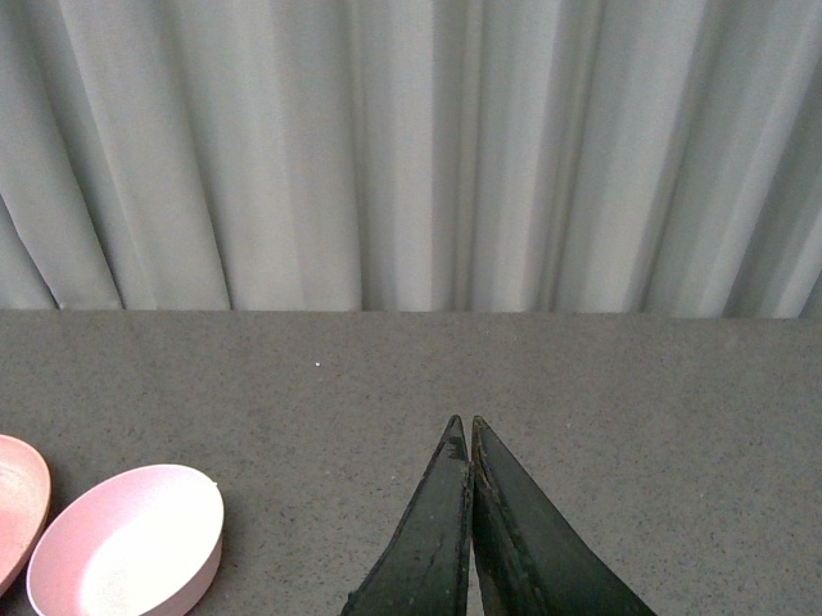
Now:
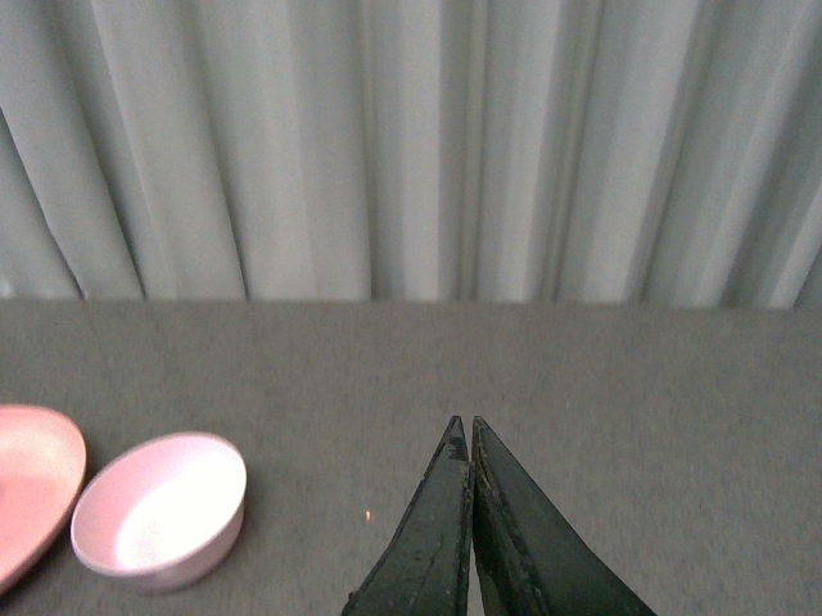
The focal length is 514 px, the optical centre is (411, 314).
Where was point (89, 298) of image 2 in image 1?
[64, 308]
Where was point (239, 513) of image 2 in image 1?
[217, 551]
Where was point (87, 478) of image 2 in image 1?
[51, 513]
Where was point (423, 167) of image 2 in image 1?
[415, 172]
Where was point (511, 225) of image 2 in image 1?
[508, 232]
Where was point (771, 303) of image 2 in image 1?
[776, 314]
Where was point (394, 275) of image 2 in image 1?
[386, 284]
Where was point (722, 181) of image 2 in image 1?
[727, 187]
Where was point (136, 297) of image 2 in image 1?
[114, 307]
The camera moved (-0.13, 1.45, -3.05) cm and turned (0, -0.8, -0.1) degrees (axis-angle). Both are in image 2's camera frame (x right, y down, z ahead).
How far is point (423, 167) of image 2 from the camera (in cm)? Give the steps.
Same point in image 1: (415, 172)
Lens distortion: small
Without the rotation = (415, 172) rotated by (0, 0.8, 0.1) degrees = (422, 172)
Parallax in y = 172 - 167 = 5 px, too small to triangulate
Estimated depth ≈ 61.7 cm
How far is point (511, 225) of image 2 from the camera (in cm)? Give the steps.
Same point in image 1: (508, 232)
Lens distortion: small
Without the rotation = (508, 232) rotated by (0, 0.8, 0.1) degrees = (516, 232)
Parallax in y = 232 - 225 = 7 px, too small to triangulate
Estimated depth ≈ 66.9 cm
